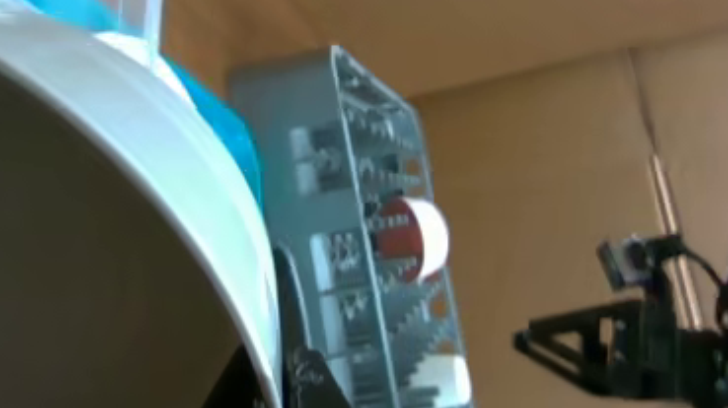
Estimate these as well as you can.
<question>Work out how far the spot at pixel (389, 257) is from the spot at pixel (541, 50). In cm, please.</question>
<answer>I'd say 47.9 centimeters.</answer>
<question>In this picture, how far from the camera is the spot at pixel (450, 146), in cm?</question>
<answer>122.7 centimeters or so.</answer>
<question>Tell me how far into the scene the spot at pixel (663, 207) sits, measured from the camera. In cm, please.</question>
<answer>Estimated at 111.9 centimeters.</answer>
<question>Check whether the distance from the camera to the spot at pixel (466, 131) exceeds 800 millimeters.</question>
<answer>yes</answer>
